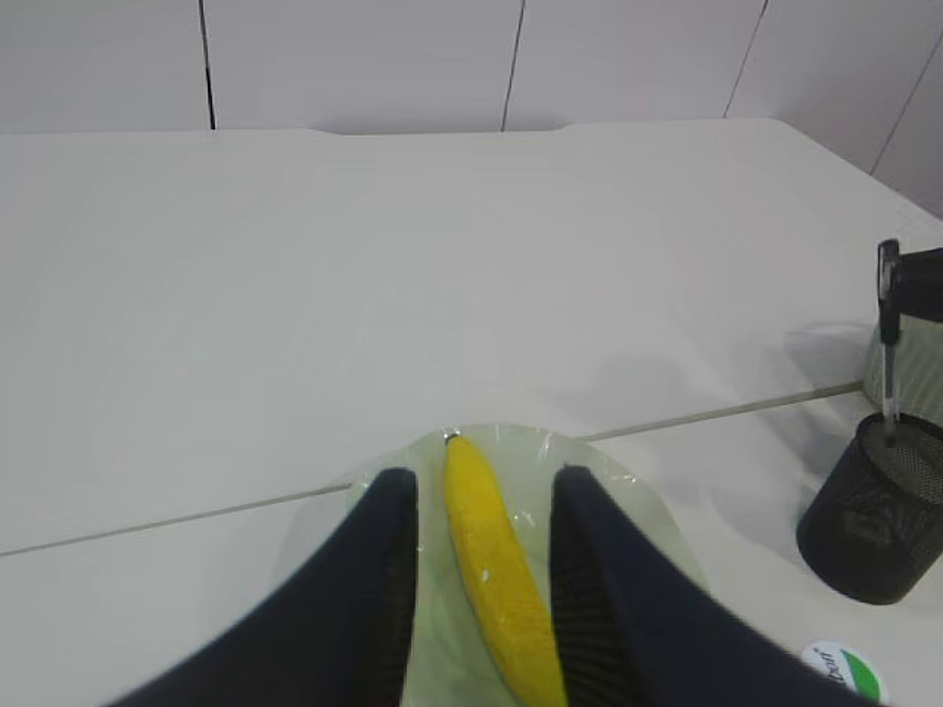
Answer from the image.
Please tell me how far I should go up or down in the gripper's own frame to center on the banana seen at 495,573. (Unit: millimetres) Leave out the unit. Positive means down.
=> 218
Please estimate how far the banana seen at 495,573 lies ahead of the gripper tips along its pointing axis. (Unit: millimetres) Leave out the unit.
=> 251
